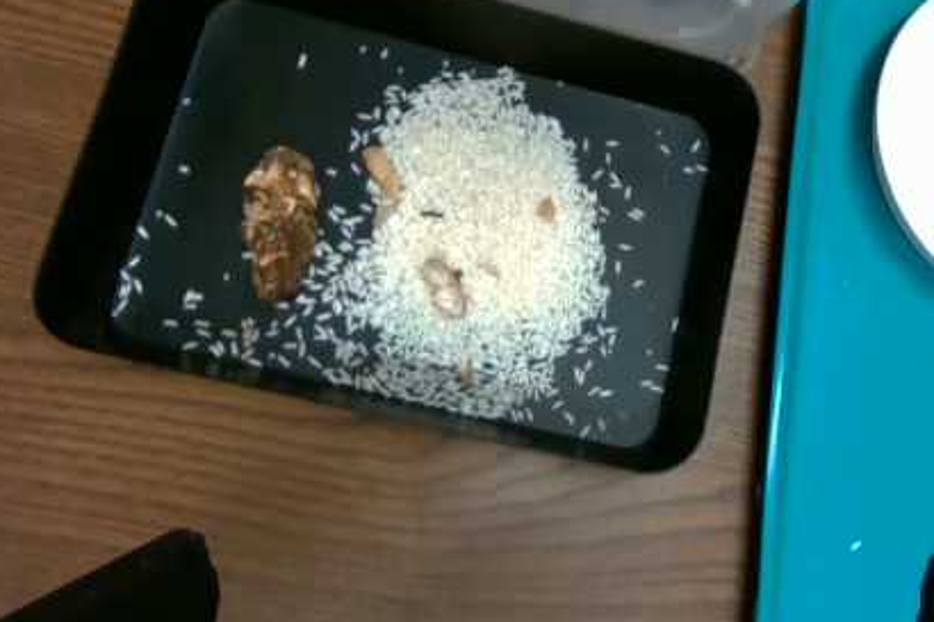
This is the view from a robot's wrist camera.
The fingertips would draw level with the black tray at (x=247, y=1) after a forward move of 302 mm.
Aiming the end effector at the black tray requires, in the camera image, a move up.
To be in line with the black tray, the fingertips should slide 153 mm to the left.
